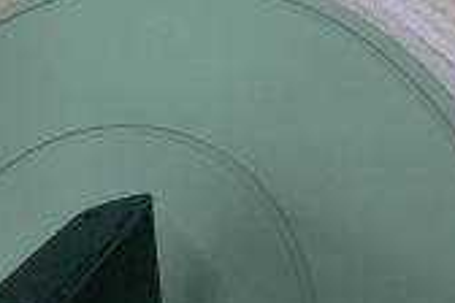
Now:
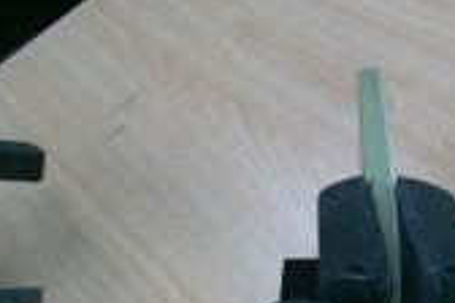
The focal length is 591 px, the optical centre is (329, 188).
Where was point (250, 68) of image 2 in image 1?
out of view
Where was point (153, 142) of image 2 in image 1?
out of view
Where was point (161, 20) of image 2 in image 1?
out of view
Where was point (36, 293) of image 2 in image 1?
moved
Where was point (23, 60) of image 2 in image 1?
out of view
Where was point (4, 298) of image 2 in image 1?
moved
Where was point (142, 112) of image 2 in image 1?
out of view
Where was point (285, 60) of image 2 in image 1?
out of view
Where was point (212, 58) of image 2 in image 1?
out of view
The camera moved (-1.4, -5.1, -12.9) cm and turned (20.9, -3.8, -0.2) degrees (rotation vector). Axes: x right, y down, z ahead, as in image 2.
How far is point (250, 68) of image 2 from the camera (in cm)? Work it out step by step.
Same point in image 1: out of view, so can't triangulate
Depth by eye ≈ 39.0 cm
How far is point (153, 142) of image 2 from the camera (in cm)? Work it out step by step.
Same point in image 1: out of view, so can't triangulate
Depth by eye ≈ 37.5 cm
